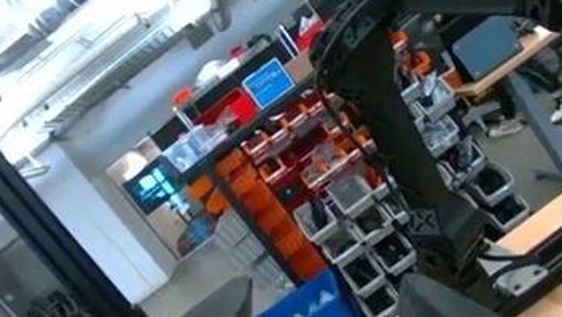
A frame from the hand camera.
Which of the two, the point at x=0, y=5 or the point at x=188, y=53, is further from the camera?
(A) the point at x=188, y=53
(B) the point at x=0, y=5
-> (A)
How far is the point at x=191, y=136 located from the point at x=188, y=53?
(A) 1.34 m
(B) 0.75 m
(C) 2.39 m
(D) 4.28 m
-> (C)
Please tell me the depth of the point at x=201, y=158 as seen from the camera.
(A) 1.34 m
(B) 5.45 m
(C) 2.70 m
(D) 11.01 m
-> (C)
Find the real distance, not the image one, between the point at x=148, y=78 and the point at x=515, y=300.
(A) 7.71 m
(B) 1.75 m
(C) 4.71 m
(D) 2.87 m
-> (C)
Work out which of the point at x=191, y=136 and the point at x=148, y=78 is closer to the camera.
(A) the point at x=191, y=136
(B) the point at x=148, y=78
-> (A)
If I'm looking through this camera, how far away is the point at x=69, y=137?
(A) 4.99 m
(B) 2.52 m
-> (A)
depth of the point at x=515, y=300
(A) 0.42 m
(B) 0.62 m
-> (B)
